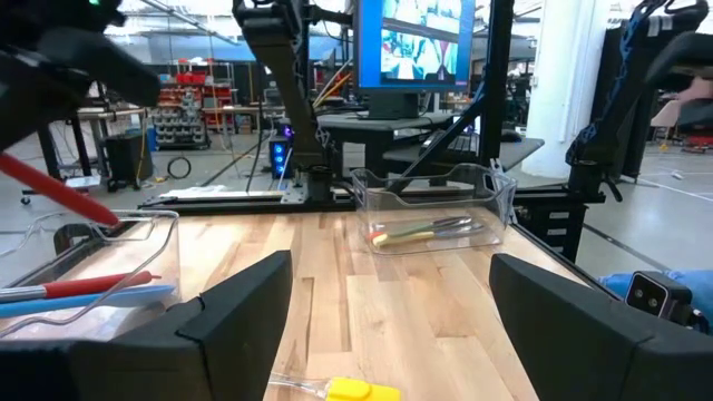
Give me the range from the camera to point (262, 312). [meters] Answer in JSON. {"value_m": 0.082}
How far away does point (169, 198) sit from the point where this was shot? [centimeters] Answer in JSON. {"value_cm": 76.9}
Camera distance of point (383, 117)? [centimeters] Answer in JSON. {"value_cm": 103.7}
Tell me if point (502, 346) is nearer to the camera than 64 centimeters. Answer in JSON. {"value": true}
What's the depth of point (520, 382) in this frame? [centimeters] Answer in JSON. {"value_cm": 31.1}
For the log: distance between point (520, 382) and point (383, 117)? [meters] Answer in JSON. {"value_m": 0.835}
